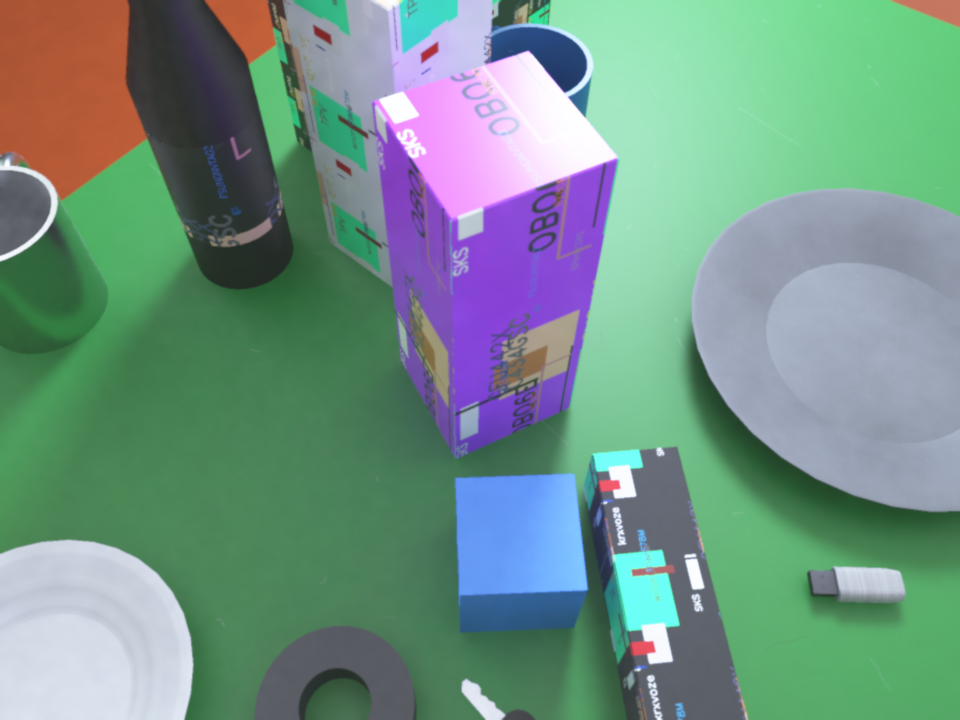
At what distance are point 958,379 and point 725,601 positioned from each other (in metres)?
0.20

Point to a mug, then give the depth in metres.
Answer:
(44, 269), 0.466 metres

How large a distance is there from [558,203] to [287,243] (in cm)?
24.8

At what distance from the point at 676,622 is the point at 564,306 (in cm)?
14.9

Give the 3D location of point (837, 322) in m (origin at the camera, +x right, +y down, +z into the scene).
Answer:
(0.213, -0.022, 0.524)

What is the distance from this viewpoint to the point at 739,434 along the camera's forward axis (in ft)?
1.59

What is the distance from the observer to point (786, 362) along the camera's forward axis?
0.51 meters

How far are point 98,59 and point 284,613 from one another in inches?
61.09

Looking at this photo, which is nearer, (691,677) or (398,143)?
(398,143)

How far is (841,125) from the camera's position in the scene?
624 mm

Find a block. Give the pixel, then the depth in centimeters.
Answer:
[519,553], 38.8 centimeters

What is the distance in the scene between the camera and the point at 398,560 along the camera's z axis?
17.45 inches

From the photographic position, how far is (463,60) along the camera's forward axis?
42.8cm

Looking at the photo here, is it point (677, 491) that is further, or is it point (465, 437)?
point (465, 437)

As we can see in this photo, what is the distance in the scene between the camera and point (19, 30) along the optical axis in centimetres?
170.9

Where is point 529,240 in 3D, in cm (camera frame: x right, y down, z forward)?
(2.0, -4.8, 34.9)

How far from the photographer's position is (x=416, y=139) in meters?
0.34

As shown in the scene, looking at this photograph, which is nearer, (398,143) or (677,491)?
(398,143)

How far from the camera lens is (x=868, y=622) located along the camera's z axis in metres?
0.43
